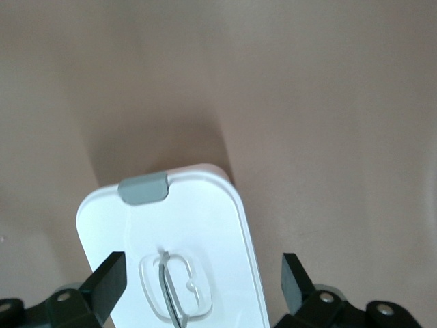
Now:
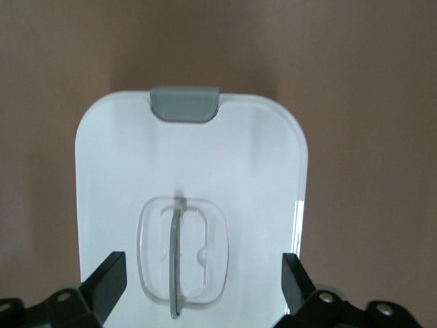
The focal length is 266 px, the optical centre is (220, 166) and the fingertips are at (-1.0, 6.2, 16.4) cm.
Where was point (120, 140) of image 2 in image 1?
[107, 223]
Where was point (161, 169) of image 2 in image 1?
[143, 237]
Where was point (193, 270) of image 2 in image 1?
[187, 296]
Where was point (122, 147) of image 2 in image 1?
[110, 228]
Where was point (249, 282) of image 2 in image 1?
[228, 296]
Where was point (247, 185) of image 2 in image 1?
[206, 234]
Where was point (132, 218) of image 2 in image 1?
[133, 272]
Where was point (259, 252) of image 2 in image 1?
[228, 275]
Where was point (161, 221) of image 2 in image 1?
[154, 269]
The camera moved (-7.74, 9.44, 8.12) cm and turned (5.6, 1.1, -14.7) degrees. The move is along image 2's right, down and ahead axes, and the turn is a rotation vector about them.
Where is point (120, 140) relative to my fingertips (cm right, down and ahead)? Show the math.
In image 1: (107, 223)
Lens distortion: small
Corrected for the turn = (107, 223) rotated by (-5.6, -1.1, 14.7) degrees = (84, 219)
Parallax in y = 219 - 140 = 79 px
Pixels from centre = 219 - 166 = 53 px
Depth = (focal length * move down - pixels from centre * move ahead) / parallax = (266 * 9.44 - 53 * 8.12) / 79 = (2511.04 - 430.36) / 79 = 2080.68 / 79 = 26.3 cm
Right of the camera = (x - centre x) * depth / focal length = (120 - 220) * 26.3 / 266 = -9.9 cm
Down from the camera = (y - centre y) * depth / focal length = (140 - 166) * 26.3 / 266 = -2.6 cm
Offset = (right, down, depth) - fingertips = (-9.9, -2.6, 26.3) - (-1.0, 6.2, 16.4) = (-8.9, -8.8, 9.9) cm
Between the fingers? no
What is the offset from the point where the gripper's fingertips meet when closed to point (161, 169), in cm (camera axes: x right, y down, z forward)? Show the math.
In image 1: (143, 237)
Lens distortion: small
Corrected for the turn = (143, 237) rotated by (-5.6, -1.1, 14.7) degrees = (116, 242)
Parallax in y = 242 - 169 = 73 px
Pixels from centre = 242 - 166 = 76 px
Depth = (focal length * move down - pixels from centre * move ahead) / parallax = (266 * 9.44 - 76 * 8.12) / 73 = (2511.04 - 617.12) / 73 = 1893.92 / 73 = 25.9 cm
Right of the camera = (x - centre x) * depth / focal length = (161 - 220) * 25.9 / 266 = -5.7 cm
Down from the camera = (y - centre y) * depth / focal length = (169 - 166) * 25.9 / 266 = 0.3 cm
Offset = (right, down, depth) - fingertips = (-5.7, 0.3, 25.9) - (-1.0, 6.2, 16.4) = (-4.7, -5.9, 9.5) cm
Between the fingers? no
